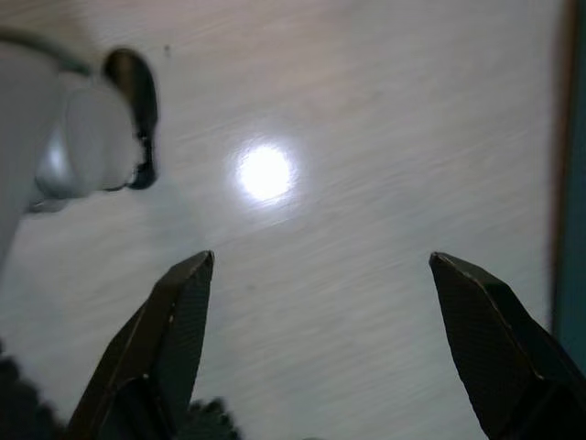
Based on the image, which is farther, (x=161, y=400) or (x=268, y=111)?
(x=268, y=111)

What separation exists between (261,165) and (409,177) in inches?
10.00

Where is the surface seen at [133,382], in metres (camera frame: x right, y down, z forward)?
(-0.029, 0.030, 0.065)

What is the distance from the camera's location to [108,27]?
489mm

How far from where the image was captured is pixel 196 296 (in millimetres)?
93

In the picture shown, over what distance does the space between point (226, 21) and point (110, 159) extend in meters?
0.356

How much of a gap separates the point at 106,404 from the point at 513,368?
75mm

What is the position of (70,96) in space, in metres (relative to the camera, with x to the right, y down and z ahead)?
(-0.132, -0.070, 0.217)

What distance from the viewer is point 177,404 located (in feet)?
0.254

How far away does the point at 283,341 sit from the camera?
68.1 cm

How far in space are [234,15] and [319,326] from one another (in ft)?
1.762

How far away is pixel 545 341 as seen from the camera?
7.3 cm

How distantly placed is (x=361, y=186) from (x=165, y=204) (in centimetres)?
31.9

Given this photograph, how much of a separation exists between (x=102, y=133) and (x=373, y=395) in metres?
0.767

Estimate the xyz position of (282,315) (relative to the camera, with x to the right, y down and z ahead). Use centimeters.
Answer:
(-2.0, 18.0, 66.0)

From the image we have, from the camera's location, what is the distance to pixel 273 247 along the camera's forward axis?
619mm

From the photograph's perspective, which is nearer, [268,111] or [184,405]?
[184,405]

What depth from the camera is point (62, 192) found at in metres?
0.216

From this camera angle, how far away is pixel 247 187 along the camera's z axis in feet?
1.943

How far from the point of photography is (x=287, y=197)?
1.972ft

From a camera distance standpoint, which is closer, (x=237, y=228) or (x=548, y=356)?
(x=548, y=356)
